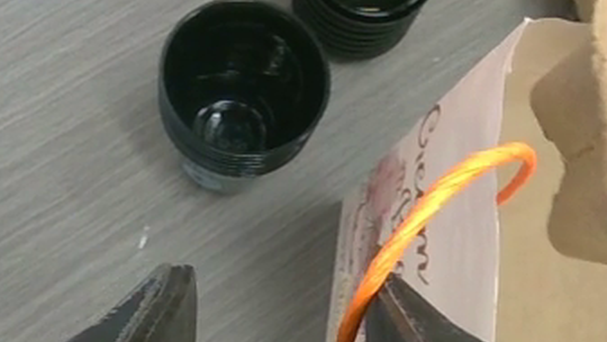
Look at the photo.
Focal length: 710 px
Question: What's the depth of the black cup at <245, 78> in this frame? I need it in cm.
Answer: About 42.7 cm

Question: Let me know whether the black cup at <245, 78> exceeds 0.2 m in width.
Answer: Nope

